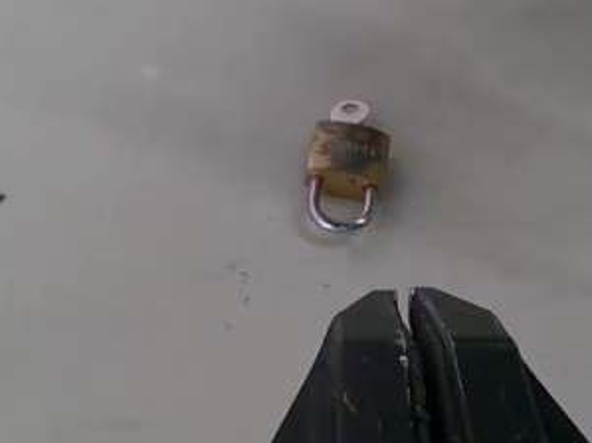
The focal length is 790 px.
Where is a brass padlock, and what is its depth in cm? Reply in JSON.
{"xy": [345, 169], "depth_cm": 22.7}
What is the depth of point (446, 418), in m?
0.070
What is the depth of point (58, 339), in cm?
19.0
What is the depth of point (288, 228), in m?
0.222
